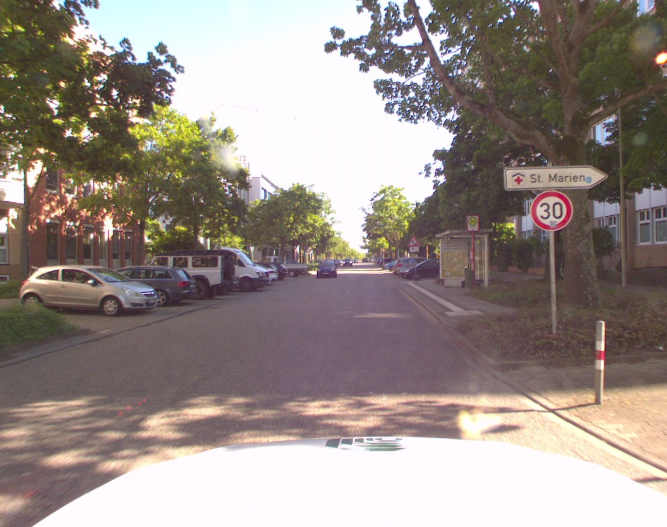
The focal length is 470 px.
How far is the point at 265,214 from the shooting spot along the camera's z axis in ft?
159

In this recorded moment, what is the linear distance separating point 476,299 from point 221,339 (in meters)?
8.80

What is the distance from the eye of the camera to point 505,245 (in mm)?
39955

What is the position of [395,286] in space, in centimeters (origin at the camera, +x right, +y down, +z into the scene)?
(369, 129, 2719)

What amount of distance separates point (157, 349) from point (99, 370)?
159 cm

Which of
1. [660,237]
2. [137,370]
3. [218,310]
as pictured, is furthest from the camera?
[660,237]

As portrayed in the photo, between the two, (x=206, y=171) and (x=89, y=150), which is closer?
(x=89, y=150)

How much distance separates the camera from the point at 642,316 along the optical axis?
7.25 metres

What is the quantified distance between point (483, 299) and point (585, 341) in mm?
10321

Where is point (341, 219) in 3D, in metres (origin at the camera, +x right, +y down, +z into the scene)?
(1.52, -6.74, 74.17)

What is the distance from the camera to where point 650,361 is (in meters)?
6.16

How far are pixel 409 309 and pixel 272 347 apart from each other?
7327 millimetres

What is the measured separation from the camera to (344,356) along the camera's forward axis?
762 cm

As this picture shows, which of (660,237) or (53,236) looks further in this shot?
(53,236)

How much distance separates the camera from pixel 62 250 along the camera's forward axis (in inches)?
1152

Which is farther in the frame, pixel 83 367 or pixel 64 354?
pixel 64 354

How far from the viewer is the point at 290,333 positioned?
10129 mm

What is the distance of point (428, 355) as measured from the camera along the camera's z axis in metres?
7.65

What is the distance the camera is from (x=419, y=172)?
23331mm

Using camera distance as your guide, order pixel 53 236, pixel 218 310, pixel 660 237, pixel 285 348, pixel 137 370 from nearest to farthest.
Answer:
pixel 137 370
pixel 285 348
pixel 218 310
pixel 660 237
pixel 53 236

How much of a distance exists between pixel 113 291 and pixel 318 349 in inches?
344

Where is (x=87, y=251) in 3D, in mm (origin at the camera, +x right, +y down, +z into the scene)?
(-16307, -830, 32576)

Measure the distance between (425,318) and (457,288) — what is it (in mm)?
8712
